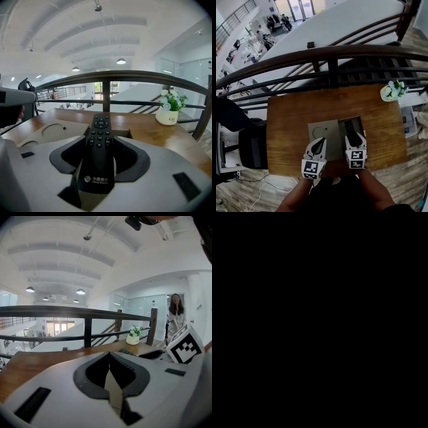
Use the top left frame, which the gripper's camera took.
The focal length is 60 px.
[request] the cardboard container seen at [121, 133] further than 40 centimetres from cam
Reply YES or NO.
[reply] NO
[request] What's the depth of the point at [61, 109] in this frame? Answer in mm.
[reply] ~504 millimetres
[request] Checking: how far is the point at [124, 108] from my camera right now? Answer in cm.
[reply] ~193.1 centimetres
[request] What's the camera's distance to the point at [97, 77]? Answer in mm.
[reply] ~436 millimetres
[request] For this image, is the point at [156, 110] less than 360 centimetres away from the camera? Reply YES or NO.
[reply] YES
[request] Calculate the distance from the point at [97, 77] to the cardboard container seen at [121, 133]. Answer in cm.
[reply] ~40.0 centimetres
